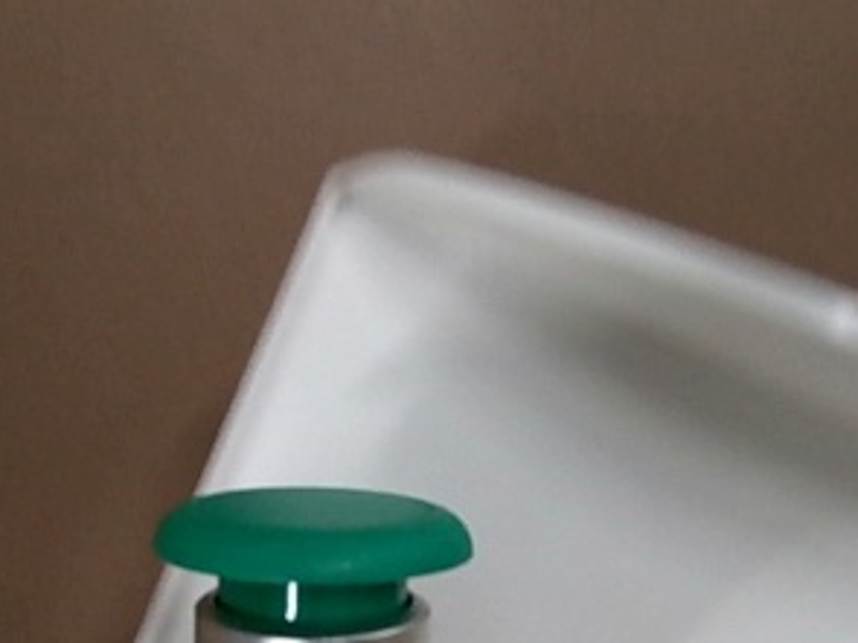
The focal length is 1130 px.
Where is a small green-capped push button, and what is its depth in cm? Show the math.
Position in the image: (303, 560)
Edges: (170, 562), (460, 562)
Span in pixels = 460 - 170 = 290 px
True span: about 3.5 cm
Depth = focal length * true span / span in pixels = 1130 * 3.5 / 290 = 13.6 cm
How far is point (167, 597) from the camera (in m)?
0.281
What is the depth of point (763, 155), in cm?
29.0
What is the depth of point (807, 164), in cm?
29.1
